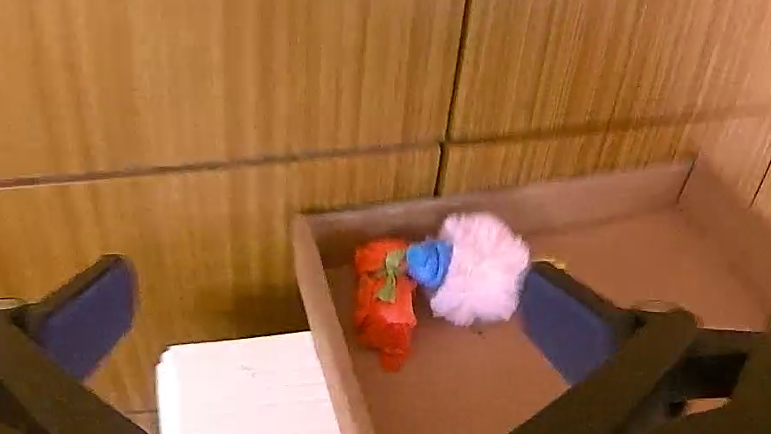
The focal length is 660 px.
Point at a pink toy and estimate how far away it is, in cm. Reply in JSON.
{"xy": [481, 286], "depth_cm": 33.8}
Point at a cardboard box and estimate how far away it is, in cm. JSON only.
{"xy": [661, 231], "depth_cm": 42.4}
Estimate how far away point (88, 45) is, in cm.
31.4
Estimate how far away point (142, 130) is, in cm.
34.9
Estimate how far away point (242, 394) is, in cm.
31.4
